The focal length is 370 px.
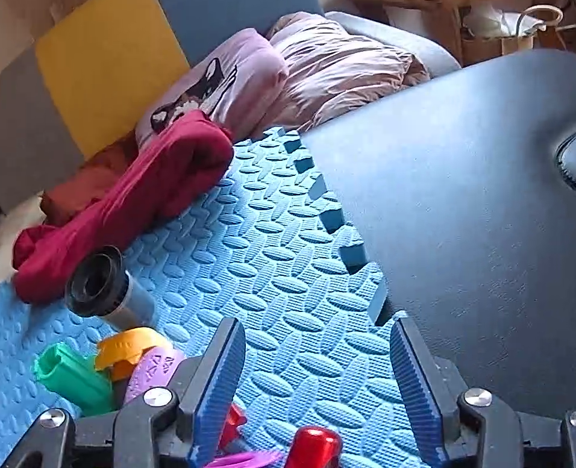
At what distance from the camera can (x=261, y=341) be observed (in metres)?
0.238

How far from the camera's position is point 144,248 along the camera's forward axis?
0.367m

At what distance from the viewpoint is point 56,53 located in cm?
77.0

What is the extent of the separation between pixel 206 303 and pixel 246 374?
76 millimetres

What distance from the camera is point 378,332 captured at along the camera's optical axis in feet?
0.698

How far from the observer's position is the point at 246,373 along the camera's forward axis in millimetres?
224

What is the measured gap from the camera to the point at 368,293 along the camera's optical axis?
0.236 m

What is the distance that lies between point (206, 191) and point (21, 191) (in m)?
0.908

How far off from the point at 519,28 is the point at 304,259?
958 millimetres

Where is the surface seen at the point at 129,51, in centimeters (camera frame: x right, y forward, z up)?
(-41.4, 80.2, 46.0)

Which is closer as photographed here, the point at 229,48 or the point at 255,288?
the point at 255,288

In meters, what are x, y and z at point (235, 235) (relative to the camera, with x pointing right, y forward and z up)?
(-0.047, 0.326, -0.002)

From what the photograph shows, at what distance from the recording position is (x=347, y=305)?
0.770ft

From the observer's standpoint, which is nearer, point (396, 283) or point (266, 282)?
point (396, 283)

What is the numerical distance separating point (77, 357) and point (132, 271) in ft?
0.432

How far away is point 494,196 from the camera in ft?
0.882

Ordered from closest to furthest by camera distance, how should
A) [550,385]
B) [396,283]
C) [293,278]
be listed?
[550,385]
[396,283]
[293,278]

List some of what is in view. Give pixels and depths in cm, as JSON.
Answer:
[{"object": "dark red cloth", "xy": [132, 192], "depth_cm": 34.4}, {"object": "black padded table", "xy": [566, 288], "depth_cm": 19.5}]
